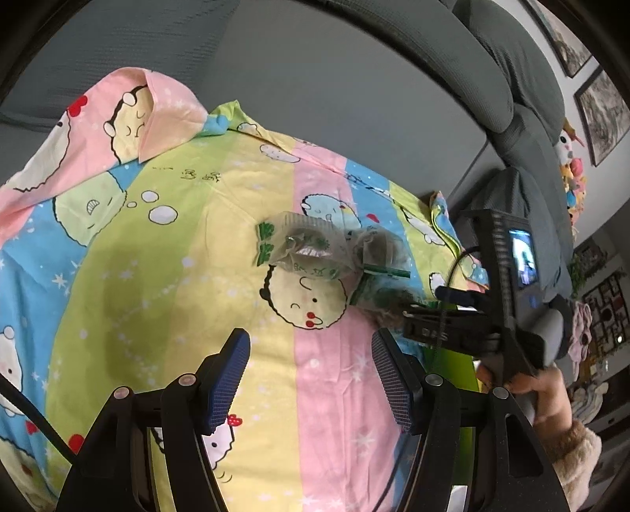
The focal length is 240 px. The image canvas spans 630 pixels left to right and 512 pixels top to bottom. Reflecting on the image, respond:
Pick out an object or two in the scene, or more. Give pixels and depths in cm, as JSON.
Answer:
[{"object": "cartoon-print sheet", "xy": [158, 236], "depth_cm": 22.1}]

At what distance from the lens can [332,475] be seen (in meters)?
0.168

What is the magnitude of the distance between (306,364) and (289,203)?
22.7 centimetres

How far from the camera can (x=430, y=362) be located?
0.939 ft

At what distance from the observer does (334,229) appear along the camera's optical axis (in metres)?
0.274

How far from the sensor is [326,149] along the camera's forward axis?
49.3cm

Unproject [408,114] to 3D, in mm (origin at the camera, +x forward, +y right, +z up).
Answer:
(449, 223, 362)

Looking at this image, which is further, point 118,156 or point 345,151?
point 345,151

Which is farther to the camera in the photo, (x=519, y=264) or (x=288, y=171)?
(x=288, y=171)

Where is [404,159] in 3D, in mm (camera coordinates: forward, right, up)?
(533, 231, 276)

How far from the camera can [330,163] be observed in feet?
1.553

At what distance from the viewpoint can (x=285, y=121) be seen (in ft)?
1.466

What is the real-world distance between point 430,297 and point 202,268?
14.09 inches

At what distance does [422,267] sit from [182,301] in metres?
0.394

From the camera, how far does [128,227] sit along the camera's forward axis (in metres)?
0.208

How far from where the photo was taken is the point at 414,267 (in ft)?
1.334

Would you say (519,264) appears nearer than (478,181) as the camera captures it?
Yes

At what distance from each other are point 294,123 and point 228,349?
497 mm
